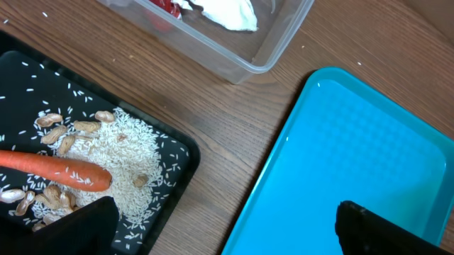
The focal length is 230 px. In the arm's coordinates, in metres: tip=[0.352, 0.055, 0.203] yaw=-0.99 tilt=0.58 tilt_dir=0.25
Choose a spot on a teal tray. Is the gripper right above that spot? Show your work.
Teal tray: at (358, 152)
Where the gripper would land: (192, 168)
Error right in the image ≈ 0.251 m
Error up in the image ≈ 0.022 m
Image right, in the arm's axes = (cos(yaw), sin(yaw)) = (cos(-0.99), sin(-0.99)) = (0.549, -0.836)
Image up, in the arm's axes = (-sin(yaw), cos(yaw)) = (0.836, 0.549)
Move = error right × image right + error up × image up = 0.251 × (0.549, -0.836) + 0.022 × (0.836, 0.549) = (0.156, -0.198) m
Goal = tip + move = (0.352, 0.055) + (0.156, -0.198) = (0.508, -0.143) m
Length of the move = √(0.156² + (-0.198)²) = 0.252 m
Lined up (within 0.02 m)? 0.252 ≥ 0.02, so no
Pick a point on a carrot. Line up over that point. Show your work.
Carrot: at (60, 170)
Where the gripper would land: (192, 168)
Error right in the image ≈ -0.145 m
Error up in the image ≈ 0.000 m
Image right, in the arm's axes = (cos(yaw), sin(yaw)) = (cos(-0.99), sin(-0.99)) = (0.549, -0.836)
Image up, in the arm's axes = (-sin(yaw), cos(yaw)) = (0.836, 0.549)
Move = error right × image right + error up × image up = -0.145 × (0.549, -0.836) + 0.000 × (0.836, 0.549) = (-0.080, 0.121) m
Goal = tip + move = (0.352, 0.055) + (-0.080, 0.121) = (0.272, 0.176) m
Length of the move = √((-0.080)² + 0.121²) = 0.145 m
Lined up to begin with (within 0.02 m)? 0.145 ≥ 0.02, so no
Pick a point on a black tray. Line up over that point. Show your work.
Black tray: at (23, 102)
Where the gripper would land: (192, 168)
Error right in the image ≈ -0.198 m
Error up in the image ≈ 0.076 m
Image right, in the arm's axes = (cos(yaw), sin(yaw)) = (cos(-0.99), sin(-0.99)) = (0.549, -0.836)
Image up, in the arm's axes = (-sin(yaw), cos(yaw)) = (0.836, 0.549)
Move = error right × image right + error up × image up = -0.198 × (0.549, -0.836) + 0.076 × (0.836, 0.549) = (-0.045, 0.207) m
Goal = tip + move = (0.352, 0.055) + (-0.045, 0.207) = (0.307, 0.262) m
Length of the move = √((-0.045)² + 0.207²) = 0.212 m
Lined up to begin with (within 0.02 m)? 0.212 ≥ 0.02, so no
